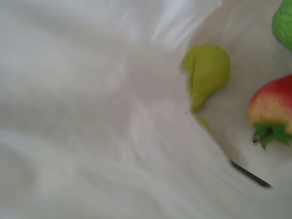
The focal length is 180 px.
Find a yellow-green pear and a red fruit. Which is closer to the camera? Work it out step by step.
Yellow-green pear: pixel (207, 73), depth ≈ 20.9 cm
Red fruit: pixel (273, 107), depth ≈ 16.1 cm
Comparison: 16.1 < 20.9
Closer to the camera: red fruit
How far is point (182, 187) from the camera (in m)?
0.232
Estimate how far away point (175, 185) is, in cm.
23.8
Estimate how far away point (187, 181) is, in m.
0.232
